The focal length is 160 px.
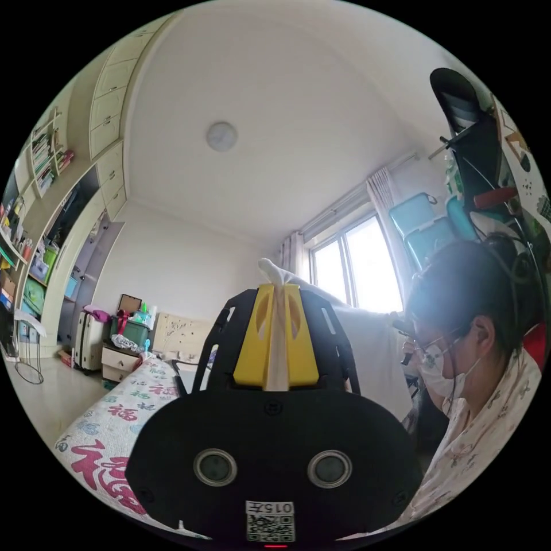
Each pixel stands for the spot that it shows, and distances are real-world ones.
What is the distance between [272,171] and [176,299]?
101.84 inches

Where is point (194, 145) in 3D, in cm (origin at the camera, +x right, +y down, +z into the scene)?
(-121.3, -192.4, 163.2)

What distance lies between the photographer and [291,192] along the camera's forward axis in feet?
8.14

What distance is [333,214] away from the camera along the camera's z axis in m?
2.67

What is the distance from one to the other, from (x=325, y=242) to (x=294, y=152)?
1.72m

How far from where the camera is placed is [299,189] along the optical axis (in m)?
2.41

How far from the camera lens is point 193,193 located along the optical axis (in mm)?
2388

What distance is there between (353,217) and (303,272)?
4.379 ft

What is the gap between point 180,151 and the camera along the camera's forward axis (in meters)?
1.67

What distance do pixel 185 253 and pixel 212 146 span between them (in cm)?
191.5

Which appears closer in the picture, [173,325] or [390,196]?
[390,196]

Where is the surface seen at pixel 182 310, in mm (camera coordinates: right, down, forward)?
(-1617, 522, 2391)

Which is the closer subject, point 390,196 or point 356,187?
point 390,196

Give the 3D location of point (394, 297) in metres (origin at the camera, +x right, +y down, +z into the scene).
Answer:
(1.457, 0.226, 1.709)

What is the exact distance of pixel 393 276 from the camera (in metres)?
1.77

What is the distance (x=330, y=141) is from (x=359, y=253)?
1.71 m

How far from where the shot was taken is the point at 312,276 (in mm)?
3050

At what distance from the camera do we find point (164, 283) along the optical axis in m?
2.35

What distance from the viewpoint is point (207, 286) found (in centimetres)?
277.7

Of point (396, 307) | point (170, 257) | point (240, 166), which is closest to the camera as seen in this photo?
point (396, 307)

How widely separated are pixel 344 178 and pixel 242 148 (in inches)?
63.30

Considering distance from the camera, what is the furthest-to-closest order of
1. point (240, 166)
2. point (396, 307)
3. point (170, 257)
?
point (170, 257), point (240, 166), point (396, 307)

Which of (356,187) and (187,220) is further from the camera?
(187,220)
